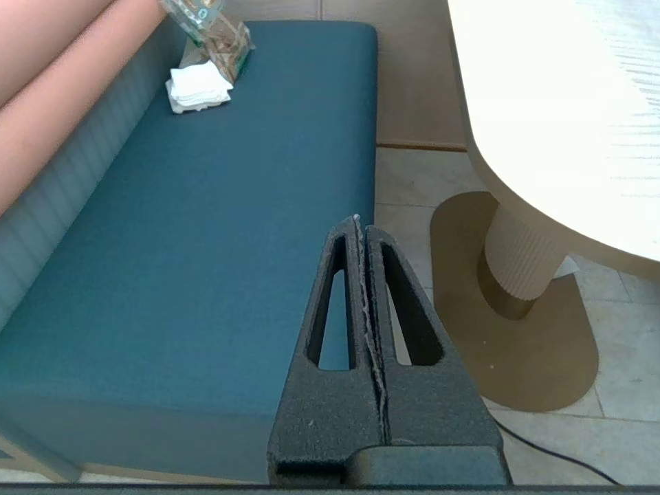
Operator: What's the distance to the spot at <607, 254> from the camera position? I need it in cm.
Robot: 34.7 centimetres
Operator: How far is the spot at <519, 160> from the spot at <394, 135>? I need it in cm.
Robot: 138.7 centimetres
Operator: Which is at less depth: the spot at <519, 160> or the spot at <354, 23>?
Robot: the spot at <519, 160>
